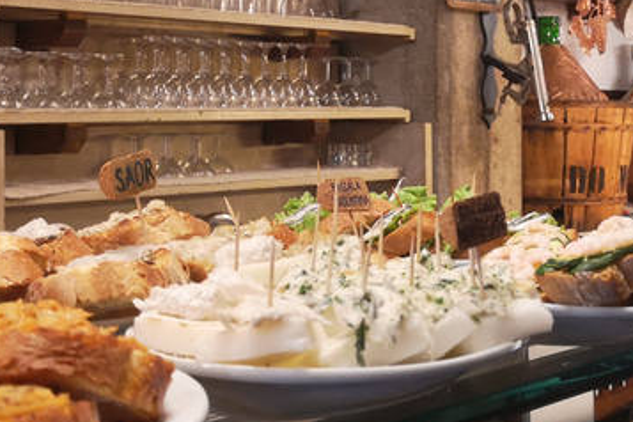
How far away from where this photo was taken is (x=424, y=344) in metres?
0.98

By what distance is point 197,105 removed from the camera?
353cm

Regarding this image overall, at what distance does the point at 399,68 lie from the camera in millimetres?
4394

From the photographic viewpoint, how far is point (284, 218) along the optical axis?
7.53ft

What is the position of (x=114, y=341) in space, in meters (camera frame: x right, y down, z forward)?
(-0.14, 0.09, 0.71)

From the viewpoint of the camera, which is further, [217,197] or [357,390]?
[217,197]

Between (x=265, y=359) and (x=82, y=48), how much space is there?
289 cm

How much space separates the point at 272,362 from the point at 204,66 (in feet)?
8.81

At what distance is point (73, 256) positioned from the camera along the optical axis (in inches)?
55.1

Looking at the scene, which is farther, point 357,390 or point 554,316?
point 554,316

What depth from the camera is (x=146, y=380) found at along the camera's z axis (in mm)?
724

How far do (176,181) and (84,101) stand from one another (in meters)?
0.40

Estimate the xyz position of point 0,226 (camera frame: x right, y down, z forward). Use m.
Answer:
(-0.88, 0.04, 2.87)

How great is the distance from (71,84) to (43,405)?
8.80 ft

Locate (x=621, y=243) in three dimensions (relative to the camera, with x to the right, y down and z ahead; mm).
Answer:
(376, 39, 1358)

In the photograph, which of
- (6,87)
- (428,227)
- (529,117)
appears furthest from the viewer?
(529,117)

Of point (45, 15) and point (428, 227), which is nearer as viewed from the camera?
point (428, 227)

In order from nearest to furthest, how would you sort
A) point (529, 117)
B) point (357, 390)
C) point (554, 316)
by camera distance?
point (357, 390) < point (554, 316) < point (529, 117)

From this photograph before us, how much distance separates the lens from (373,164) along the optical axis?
4.39m

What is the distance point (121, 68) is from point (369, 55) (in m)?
1.27

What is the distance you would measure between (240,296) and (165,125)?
112 inches

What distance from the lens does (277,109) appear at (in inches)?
147

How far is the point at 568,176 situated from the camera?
4457mm
